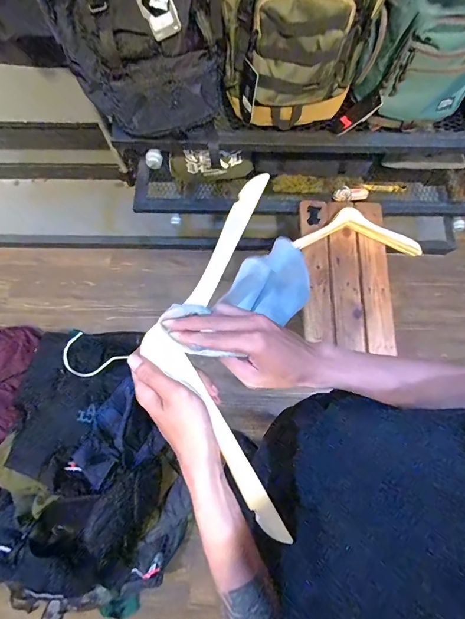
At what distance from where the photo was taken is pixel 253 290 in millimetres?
463

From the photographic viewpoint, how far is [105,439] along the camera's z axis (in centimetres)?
116.7

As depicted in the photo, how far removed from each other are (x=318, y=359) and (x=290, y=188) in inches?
37.66

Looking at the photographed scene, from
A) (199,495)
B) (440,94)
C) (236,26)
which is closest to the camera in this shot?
(199,495)

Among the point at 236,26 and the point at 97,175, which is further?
the point at 97,175

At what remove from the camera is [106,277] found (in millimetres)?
1565

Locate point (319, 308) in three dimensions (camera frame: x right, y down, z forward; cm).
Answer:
(27.1, -0.3, 103.7)

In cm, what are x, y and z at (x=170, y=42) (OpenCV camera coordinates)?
(-12.1, -52.6, 65.5)

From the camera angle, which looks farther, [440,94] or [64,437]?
[64,437]

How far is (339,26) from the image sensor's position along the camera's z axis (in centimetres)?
65.0

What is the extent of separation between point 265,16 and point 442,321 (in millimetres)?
1375

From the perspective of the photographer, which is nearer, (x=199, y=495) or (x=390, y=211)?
(x=199, y=495)

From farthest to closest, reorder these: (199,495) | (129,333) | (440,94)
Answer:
(129,333) > (440,94) > (199,495)

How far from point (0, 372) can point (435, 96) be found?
1.593 m

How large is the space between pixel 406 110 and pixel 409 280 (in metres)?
0.861

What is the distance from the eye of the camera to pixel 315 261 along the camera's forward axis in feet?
3.504

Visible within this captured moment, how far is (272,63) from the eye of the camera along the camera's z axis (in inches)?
28.95

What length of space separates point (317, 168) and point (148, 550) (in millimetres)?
1438

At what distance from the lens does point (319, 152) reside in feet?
3.089

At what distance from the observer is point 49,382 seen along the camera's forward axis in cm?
120.9

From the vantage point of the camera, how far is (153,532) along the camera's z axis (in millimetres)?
1173

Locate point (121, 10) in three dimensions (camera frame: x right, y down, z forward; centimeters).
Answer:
(-20.2, -54.7, 60.9)

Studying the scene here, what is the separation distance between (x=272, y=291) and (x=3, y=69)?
4.356 feet
